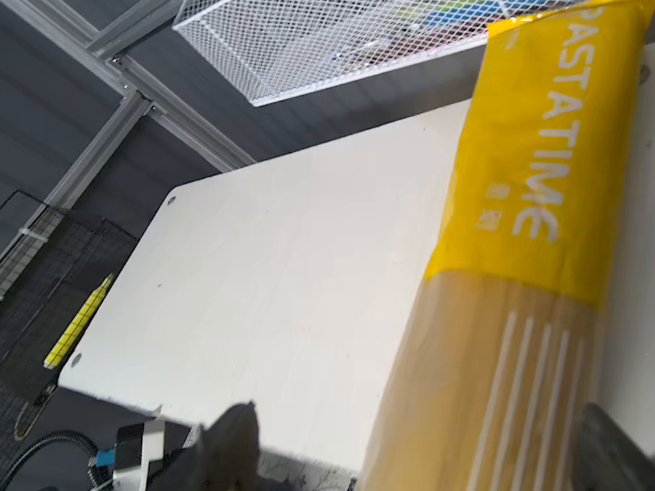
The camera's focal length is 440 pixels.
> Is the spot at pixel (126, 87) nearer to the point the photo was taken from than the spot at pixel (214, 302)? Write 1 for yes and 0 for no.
0
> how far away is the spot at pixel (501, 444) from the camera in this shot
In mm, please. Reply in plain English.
The spot at pixel (501, 444) sits about 127mm away.
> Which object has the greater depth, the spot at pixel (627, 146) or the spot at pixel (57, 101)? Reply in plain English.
It would be the spot at pixel (57, 101).
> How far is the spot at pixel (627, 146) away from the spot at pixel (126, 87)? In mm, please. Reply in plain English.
Around 857mm.
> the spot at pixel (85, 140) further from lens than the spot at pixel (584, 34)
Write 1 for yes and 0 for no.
1
